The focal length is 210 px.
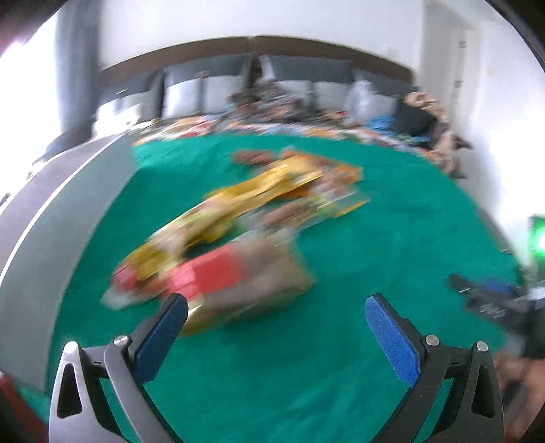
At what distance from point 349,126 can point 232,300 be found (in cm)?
117.3

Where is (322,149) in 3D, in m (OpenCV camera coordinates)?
(0.125, -0.224, 0.510)

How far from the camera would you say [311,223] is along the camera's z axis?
0.883 ft

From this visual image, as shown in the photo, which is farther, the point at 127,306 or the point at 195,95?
the point at 195,95

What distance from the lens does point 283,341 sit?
16.9 cm

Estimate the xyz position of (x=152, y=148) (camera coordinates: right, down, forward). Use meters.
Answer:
(-0.356, -0.248, 0.497)

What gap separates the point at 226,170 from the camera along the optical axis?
15.30 inches

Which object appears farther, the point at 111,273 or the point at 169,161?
the point at 169,161

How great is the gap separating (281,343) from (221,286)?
75 mm

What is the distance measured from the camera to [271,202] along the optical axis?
29.4 centimetres

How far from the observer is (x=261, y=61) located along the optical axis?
3.340ft

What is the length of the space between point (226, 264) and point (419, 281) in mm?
235

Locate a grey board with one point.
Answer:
(51, 218)

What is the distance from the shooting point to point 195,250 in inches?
9.22

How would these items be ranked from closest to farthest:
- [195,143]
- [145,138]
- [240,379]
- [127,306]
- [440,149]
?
[240,379] → [127,306] → [195,143] → [145,138] → [440,149]

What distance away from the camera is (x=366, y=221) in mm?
299

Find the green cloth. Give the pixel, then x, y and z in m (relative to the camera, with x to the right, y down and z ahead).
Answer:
(375, 239), at (0.141, 0.007, 0.272)

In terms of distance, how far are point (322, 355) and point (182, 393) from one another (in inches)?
4.96

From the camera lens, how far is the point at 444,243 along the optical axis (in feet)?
0.901
